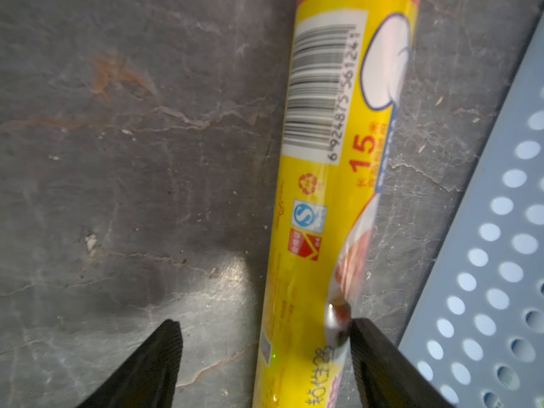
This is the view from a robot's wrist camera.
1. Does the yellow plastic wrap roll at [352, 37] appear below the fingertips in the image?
no
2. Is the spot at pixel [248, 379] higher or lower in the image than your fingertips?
lower
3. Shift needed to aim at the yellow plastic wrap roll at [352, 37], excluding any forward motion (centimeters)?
2.7 right; 9.8 up
